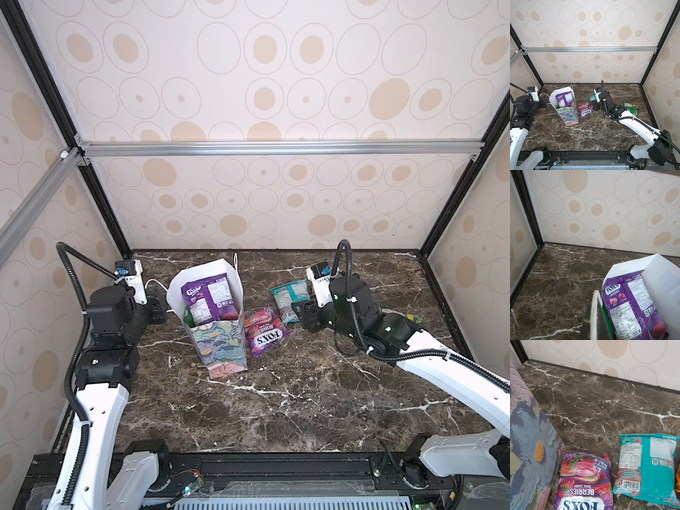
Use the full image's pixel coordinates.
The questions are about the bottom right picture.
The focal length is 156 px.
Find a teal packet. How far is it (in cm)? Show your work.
Location: (647, 467)
Endpoints: (646, 501), (654, 433)
Size in pixels = sqrt((654 - 646)^2 + (501 - 433)^2) = 68 px
Real size: about 14.7 cm
Depth = focal length * real size / size in pixels = 156 * 14.7 / 68 = 33.7 cm
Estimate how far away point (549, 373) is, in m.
0.615
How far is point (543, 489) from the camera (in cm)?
32.6
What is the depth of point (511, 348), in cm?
68.3
